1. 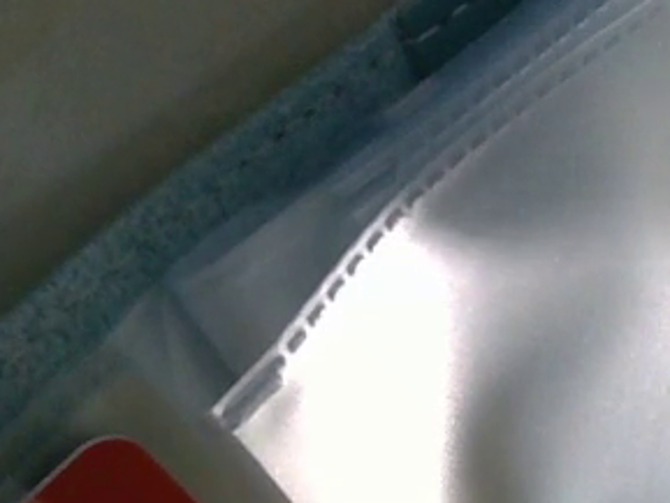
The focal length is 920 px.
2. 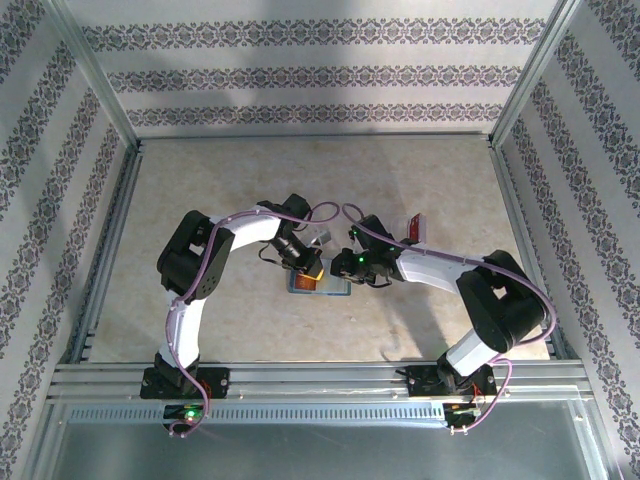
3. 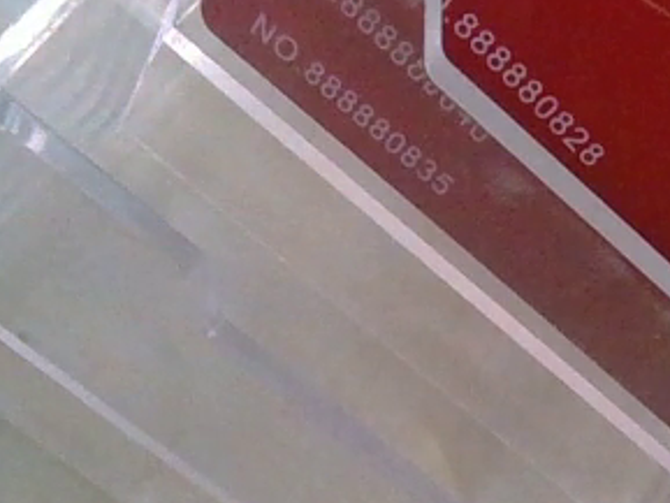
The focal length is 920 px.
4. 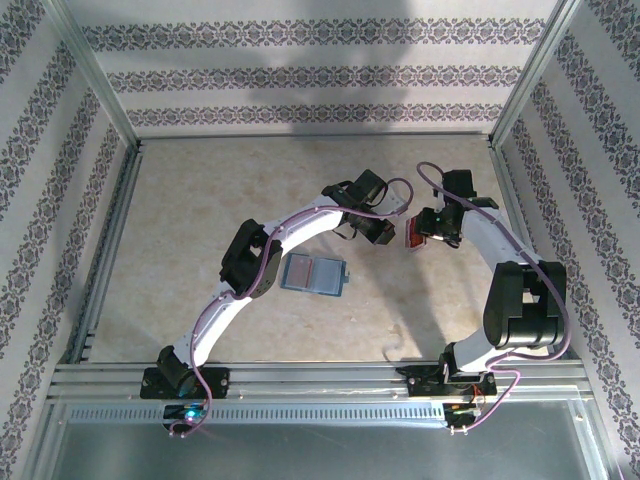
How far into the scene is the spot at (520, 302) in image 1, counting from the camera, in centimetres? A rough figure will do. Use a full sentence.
The camera is separated from the spot at (520, 302) in image 1 by 8 centimetres.
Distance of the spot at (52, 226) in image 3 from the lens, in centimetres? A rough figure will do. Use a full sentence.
In camera coordinates, the spot at (52, 226) in image 3 has a depth of 13 centimetres.
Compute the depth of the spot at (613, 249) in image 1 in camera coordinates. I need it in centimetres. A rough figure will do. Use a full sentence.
Along the camera's viewing axis, the spot at (613, 249) in image 1 is 8 centimetres out.
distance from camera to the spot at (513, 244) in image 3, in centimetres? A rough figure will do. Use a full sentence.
The camera sees the spot at (513, 244) in image 3 at a depth of 11 centimetres.
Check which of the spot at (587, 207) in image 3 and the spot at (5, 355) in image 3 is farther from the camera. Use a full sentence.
Of the two, the spot at (587, 207) in image 3 and the spot at (5, 355) in image 3, the farther is the spot at (5, 355) in image 3.
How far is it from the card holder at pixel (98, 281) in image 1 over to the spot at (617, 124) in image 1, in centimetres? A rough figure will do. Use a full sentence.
A straight line from the card holder at pixel (98, 281) in image 1 to the spot at (617, 124) in image 1 would be 5 centimetres long.
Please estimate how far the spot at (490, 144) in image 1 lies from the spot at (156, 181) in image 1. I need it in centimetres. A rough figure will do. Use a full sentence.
In the real scene, the spot at (490, 144) in image 1 and the spot at (156, 181) in image 1 are separated by 3 centimetres, point to point.
